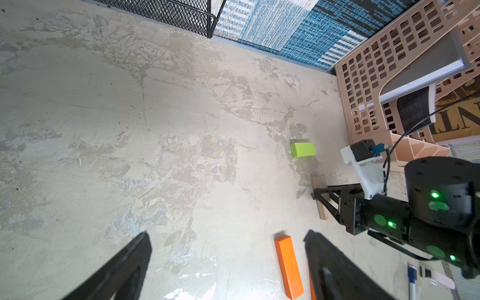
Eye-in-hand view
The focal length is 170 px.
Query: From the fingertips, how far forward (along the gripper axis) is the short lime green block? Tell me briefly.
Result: Something like 27.0 centimetres.
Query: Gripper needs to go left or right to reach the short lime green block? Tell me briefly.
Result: The answer is right.
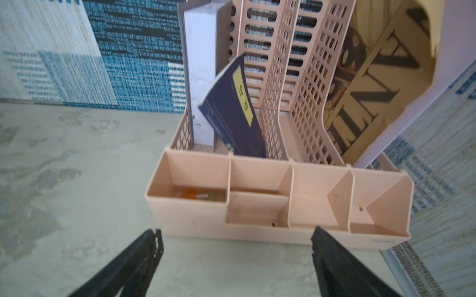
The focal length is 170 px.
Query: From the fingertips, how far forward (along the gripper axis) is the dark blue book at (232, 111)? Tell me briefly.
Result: Something like 17.0 centimetres.
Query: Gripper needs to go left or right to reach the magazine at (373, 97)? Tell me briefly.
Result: The answer is right.
